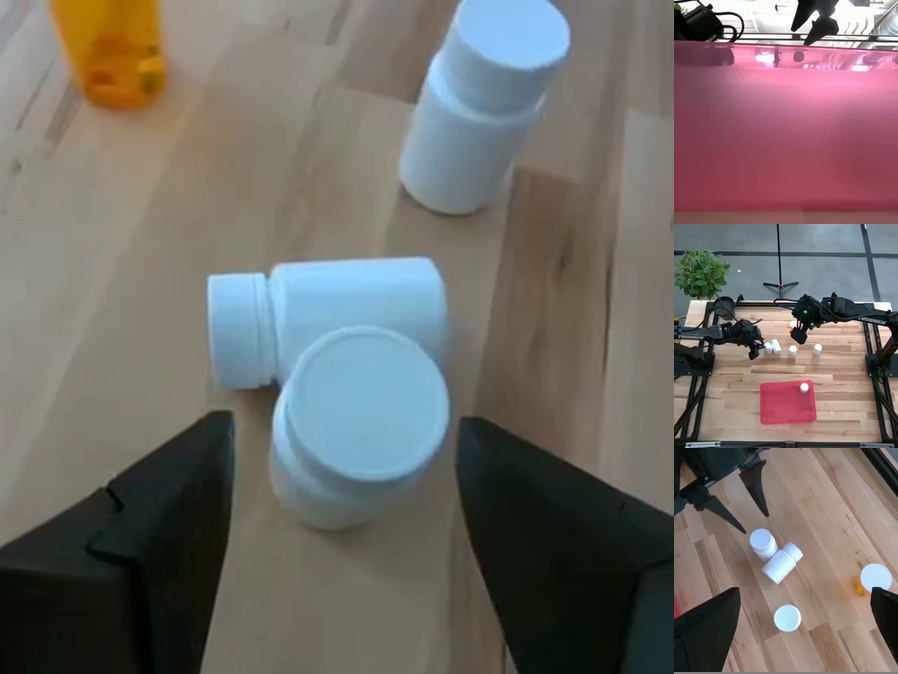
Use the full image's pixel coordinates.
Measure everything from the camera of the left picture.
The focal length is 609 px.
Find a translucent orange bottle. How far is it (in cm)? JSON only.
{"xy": [113, 46], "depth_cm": 22.5}
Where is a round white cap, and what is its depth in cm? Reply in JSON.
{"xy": [349, 425], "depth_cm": 12.8}
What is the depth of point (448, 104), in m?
0.194
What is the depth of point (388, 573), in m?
0.183
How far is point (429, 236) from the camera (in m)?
0.232
